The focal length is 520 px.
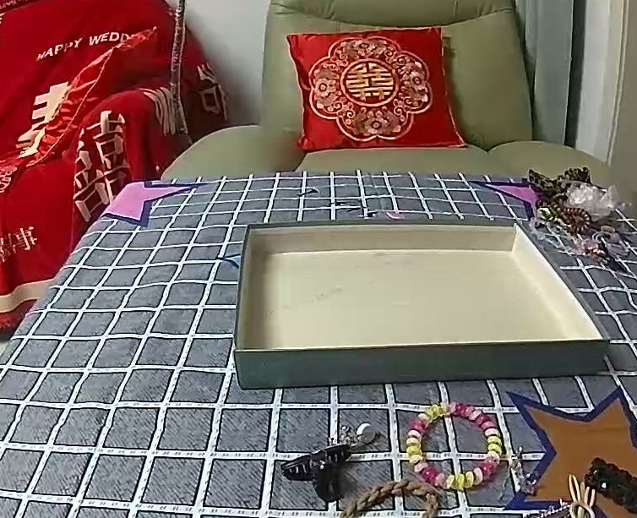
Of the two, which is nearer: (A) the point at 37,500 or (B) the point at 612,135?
(A) the point at 37,500

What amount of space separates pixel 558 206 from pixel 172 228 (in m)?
0.504

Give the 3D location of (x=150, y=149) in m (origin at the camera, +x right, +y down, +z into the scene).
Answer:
(-0.371, -0.263, 1.138)

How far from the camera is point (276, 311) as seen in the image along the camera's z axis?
0.447 metres

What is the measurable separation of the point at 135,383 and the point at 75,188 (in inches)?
35.95

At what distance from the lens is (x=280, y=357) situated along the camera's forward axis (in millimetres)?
351

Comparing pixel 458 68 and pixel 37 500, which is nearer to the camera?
pixel 37 500

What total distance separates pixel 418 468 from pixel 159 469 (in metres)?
0.164

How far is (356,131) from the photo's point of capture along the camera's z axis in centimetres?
128.0

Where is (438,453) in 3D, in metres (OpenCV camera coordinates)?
(0.079, 0.120, 0.310)

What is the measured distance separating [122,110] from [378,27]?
76.3 centimetres

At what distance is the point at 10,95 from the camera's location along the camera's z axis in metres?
1.565

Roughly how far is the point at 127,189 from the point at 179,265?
29.6cm

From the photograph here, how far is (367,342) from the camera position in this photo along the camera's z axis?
407mm

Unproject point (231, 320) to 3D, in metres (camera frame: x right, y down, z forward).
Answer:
(-0.074, 0.053, 0.442)

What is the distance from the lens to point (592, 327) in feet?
1.284

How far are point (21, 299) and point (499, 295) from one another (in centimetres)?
124.9

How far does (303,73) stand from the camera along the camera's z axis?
1.355 m

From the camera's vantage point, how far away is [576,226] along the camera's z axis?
62.3 centimetres

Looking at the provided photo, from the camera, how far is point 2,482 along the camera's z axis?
10.99 inches

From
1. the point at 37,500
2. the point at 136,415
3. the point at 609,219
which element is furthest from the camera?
the point at 609,219

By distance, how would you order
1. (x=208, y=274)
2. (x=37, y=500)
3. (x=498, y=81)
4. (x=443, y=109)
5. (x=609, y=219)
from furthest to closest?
(x=498, y=81) → (x=443, y=109) → (x=609, y=219) → (x=208, y=274) → (x=37, y=500)

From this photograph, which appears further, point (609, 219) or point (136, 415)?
point (609, 219)
